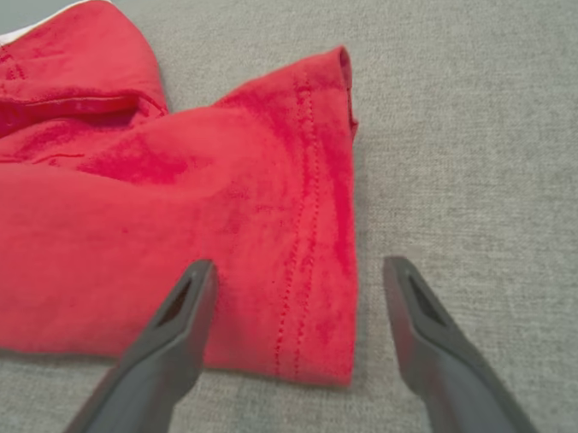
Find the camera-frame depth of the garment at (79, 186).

13.8 cm

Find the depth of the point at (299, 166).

13.9 cm

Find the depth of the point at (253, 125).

15.0 cm

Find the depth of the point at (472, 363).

7.2 cm

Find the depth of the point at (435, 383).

7.4 cm

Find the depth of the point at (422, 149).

15.5 cm

